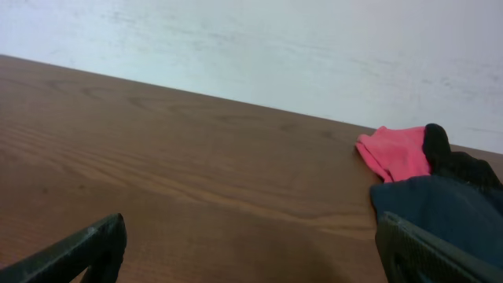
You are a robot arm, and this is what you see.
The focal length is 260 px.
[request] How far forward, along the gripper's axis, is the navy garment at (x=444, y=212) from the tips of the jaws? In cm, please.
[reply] 17.4 centimetres
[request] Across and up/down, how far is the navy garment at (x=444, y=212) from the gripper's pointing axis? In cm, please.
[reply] 23.7 centimetres to the right; 13.7 centimetres down
